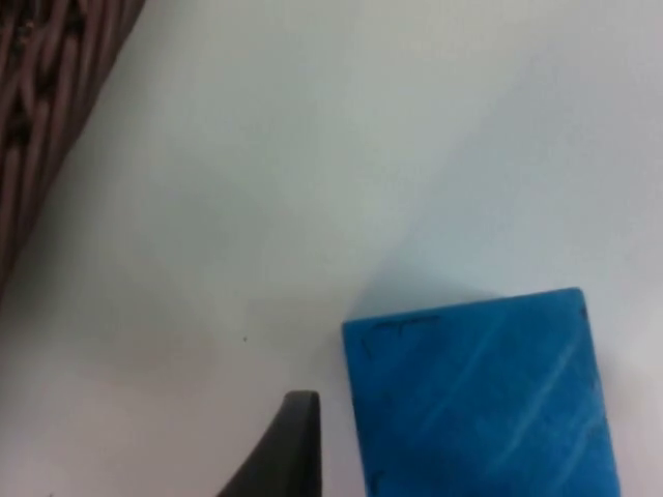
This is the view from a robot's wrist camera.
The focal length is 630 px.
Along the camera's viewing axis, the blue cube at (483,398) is 12.3 cm out.
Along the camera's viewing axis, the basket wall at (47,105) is 12.0 cm out.
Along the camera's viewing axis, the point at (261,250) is 17.3 cm out.
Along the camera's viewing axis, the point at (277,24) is 18.0 cm out.
